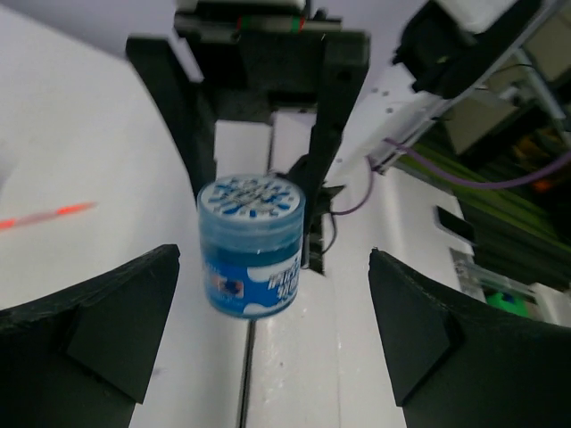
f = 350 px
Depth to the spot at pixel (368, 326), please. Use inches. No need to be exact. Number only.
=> 25
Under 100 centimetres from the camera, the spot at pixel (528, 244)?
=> No.
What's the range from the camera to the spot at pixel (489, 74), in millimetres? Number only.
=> 405
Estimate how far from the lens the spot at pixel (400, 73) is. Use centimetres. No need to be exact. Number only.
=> 43
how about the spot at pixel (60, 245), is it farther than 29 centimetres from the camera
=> Yes.
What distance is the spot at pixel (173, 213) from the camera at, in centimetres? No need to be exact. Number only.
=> 56
